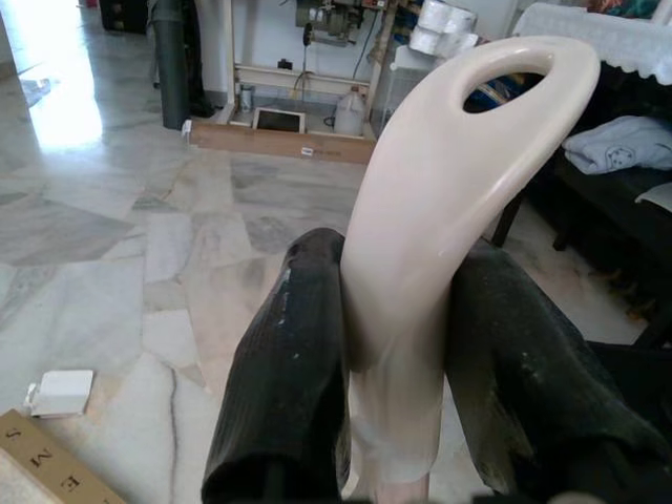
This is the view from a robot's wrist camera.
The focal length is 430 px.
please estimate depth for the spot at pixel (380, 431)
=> 8.9 centimeters
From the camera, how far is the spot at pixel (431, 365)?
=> 7.9 centimeters
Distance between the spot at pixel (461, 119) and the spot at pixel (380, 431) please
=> 6.4 centimeters
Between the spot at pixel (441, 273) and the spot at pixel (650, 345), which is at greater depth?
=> The spot at pixel (650, 345)
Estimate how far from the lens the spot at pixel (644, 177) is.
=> 94.0 centimeters
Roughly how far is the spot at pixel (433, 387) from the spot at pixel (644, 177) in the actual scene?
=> 110.3 centimeters
